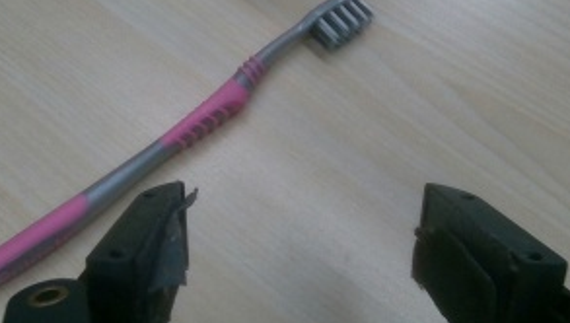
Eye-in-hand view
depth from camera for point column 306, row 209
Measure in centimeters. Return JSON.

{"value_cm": 15.7}

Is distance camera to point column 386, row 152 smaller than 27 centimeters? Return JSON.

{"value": true}

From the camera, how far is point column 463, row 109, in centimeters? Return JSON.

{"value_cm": 17.9}

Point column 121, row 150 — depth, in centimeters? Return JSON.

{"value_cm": 15.9}

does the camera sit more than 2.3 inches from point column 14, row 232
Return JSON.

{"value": true}

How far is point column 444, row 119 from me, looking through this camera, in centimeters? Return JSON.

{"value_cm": 17.6}

